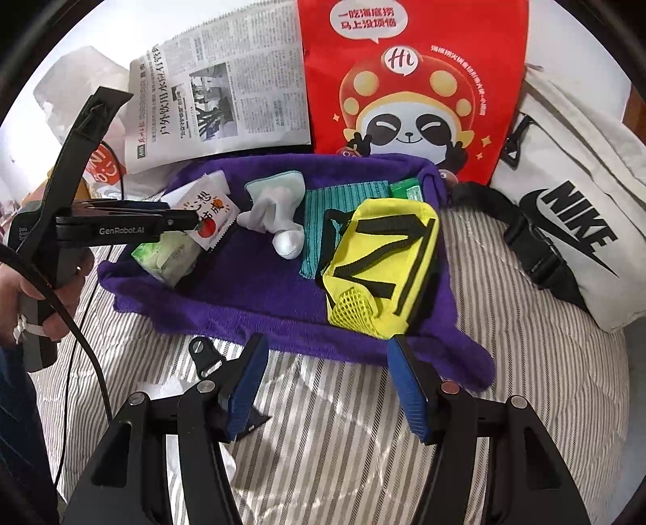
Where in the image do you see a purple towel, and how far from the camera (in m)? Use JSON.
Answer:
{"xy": [250, 291], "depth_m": 0.211}

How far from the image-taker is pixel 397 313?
0.140 meters

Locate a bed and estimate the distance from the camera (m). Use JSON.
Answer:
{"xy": [343, 436], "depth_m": 0.146}

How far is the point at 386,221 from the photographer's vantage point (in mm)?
176

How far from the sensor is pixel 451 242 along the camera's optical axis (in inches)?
9.16

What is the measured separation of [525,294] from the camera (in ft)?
0.628

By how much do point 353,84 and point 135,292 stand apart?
0.987 ft

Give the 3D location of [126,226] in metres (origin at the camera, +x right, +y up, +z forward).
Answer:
(-0.129, 0.031, 0.118)

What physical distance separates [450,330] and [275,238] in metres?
0.156

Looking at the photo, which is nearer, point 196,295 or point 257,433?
point 257,433

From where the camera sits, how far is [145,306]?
0.186 metres

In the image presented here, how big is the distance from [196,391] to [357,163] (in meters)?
0.265

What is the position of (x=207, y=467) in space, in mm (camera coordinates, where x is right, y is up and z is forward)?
(-29, -46, 41)

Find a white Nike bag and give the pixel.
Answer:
(565, 210)

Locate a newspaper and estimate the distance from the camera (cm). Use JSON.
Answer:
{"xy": [226, 101], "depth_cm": 23.2}

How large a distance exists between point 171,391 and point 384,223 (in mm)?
202

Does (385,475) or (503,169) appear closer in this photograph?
(385,475)

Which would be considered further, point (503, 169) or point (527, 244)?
point (503, 169)

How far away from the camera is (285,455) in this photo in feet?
0.459

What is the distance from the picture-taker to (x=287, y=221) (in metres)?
0.210

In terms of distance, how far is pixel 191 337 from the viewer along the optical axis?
0.631 feet
